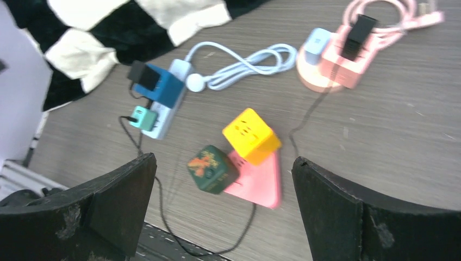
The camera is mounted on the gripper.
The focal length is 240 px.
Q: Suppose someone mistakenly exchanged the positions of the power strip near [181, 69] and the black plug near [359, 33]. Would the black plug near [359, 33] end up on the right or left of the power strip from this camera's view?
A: left
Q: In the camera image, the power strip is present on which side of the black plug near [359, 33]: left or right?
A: left
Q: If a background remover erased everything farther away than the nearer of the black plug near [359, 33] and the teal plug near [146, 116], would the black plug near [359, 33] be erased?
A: no
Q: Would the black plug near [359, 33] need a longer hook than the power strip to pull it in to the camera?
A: no
